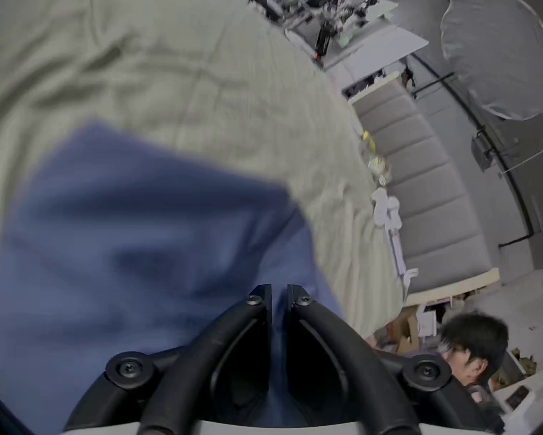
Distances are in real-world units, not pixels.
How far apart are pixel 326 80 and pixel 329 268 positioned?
3.060ft

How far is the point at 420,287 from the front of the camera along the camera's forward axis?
0.627 m

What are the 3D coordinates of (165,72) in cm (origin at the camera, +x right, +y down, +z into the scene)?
(-11.2, -14.5, 15.5)

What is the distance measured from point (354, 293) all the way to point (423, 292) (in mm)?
571

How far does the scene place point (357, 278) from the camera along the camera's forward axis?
13.07 inches

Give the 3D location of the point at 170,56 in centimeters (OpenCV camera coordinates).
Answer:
(-11.8, -17.8, 16.3)

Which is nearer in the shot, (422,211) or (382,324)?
(382,324)

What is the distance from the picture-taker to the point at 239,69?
26.4 cm

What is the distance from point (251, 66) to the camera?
0.295 m

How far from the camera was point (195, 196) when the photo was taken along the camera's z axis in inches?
6.02

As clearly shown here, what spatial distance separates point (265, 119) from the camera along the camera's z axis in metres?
0.271

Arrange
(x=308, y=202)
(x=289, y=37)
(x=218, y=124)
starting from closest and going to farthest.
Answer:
(x=218, y=124), (x=308, y=202), (x=289, y=37)

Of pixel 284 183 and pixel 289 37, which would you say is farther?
pixel 289 37

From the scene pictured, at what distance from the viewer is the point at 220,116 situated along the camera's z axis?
0.661 ft

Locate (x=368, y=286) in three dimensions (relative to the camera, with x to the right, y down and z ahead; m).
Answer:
(0.188, 0.139, 0.361)

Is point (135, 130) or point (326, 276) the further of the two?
point (326, 276)

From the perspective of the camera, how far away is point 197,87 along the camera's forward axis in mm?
185

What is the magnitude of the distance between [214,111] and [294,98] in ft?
0.887

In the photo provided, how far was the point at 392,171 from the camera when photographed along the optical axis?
0.791 metres

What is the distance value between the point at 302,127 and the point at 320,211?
17.6cm

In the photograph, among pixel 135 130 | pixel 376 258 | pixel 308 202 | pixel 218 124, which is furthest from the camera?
pixel 376 258

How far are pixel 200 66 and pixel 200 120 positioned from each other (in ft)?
0.317

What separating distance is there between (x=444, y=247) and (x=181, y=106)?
892 mm
